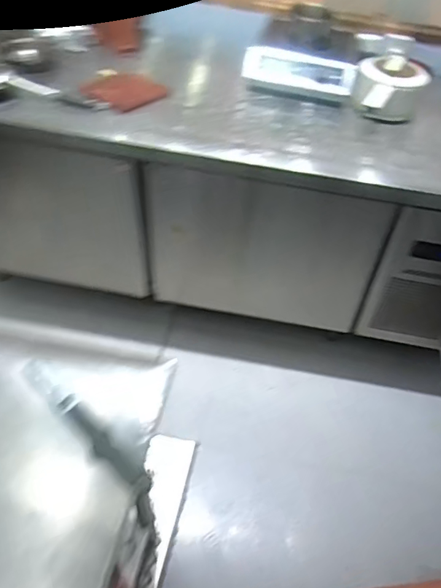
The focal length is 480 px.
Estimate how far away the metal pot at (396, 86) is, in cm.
142.0
